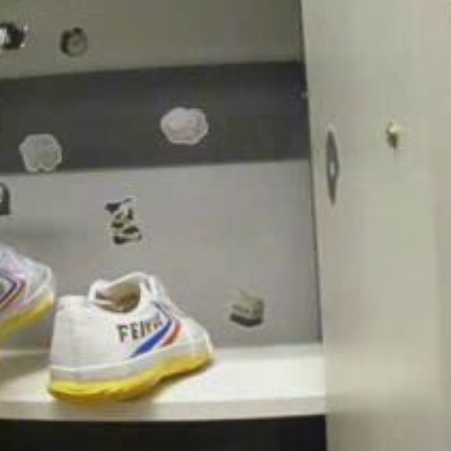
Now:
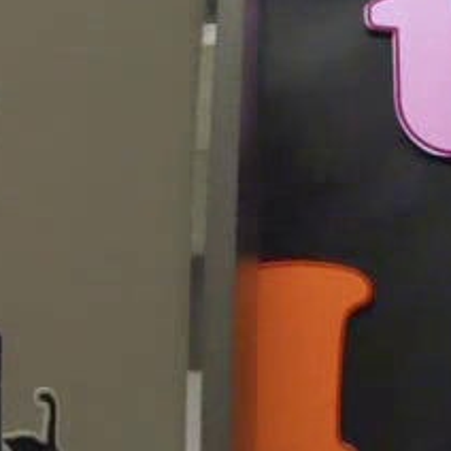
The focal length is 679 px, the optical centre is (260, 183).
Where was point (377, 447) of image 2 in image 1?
hidden
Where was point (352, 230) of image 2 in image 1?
hidden
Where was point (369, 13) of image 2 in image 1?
out of view
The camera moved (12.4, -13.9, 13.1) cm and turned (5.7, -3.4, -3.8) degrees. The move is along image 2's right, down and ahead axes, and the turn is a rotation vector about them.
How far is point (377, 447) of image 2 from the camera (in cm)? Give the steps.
In image 1: hidden, so can't triangulate
Depth ≈ 71.6 cm
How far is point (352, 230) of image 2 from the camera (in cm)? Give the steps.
In image 1: hidden, so can't triangulate
Depth ≈ 78.1 cm
